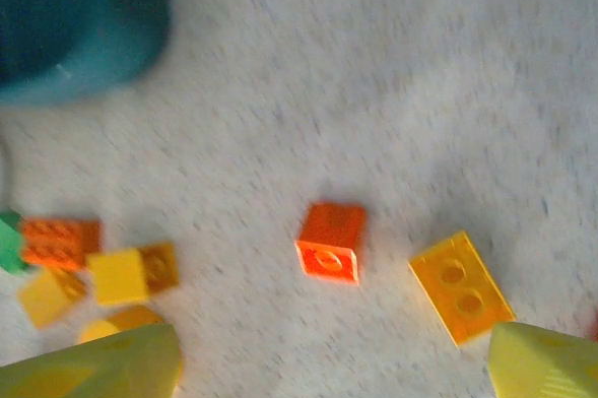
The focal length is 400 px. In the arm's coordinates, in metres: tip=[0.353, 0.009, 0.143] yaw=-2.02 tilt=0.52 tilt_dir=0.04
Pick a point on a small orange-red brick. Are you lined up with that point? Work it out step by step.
Small orange-red brick: at (332, 240)
Spot straight below the gripper: (393, 254)
Offset right in the image: about -0.027 m
Offset up in the image: about 0.010 m
Image right, in the arm's axes = (cos(yaw), sin(yaw)) = (cos(-2.02), sin(-2.02)) = (-0.434, -0.901)
Image up, in the arm's axes = (-sin(yaw), cos(yaw)) = (0.901, -0.434)
Move = offset right * image right + offset up * image up = -0.027 * (-0.434, -0.901) + 0.010 * (0.901, -0.434) = (0.021, 0.020) m
New position = tip + move = (0.353, 0.009) + (0.021, 0.020) = (0.374, 0.029) m
Length of the move = sqrt(0.021^2 + 0.020^2) = 0.029 m
Lined up (within 0.02 m)? 0.029 >= 0.02, so no
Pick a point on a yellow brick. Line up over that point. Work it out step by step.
Yellow brick: at (462, 285)
Spot straight below the gripper: (393, 254)
Offset right in the image: about 0.036 m
Offset up in the image: about -0.012 m
Image right, in the arm's axes = (cos(yaw), sin(yaw)) = (cos(-2.02), sin(-2.02)) = (-0.434, -0.901)
Image up, in the arm's axes = (-sin(yaw), cos(yaw)) = (0.901, -0.434)
Move = offset right * image right + offset up * image up = 0.036 * (-0.434, -0.901) + (-0.012) * (0.901, -0.434) = (-0.026, -0.027) m
New position = tip + move = (0.353, 0.009) + (-0.026, -0.027) = (0.327, -0.018) m
Length of the move = sqrt((-0.026)^2 + (-0.027)^2) = 0.037 m
Lined up already (within 0.02 m)? 0.037 >= 0.02, so no
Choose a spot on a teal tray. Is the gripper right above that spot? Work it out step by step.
Teal tray: at (76, 18)
Spot straight below the gripper: (393, 254)
Offset right in the image: about -0.211 m
Offset up in the image: about 0.156 m
Image right, in the arm's axes = (cos(yaw), sin(yaw)) = (cos(-2.02), sin(-2.02)) = (-0.434, -0.901)
Image up, in the arm's axes = (-sin(yaw), cos(yaw)) = (0.901, -0.434)
Move = offset right * image right + offset up * image up = -0.211 * (-0.434, -0.901) + 0.156 * (0.901, -0.434) = (0.232, 0.122) m
New position = tip + move = (0.353, 0.009) + (0.232, 0.122) = (0.585, 0.131) m
Length of the move = sqrt(0.232^2 + 0.122^2) = 0.262 m
Lined up (within 0.02 m)? 0.262 >= 0.02, so no
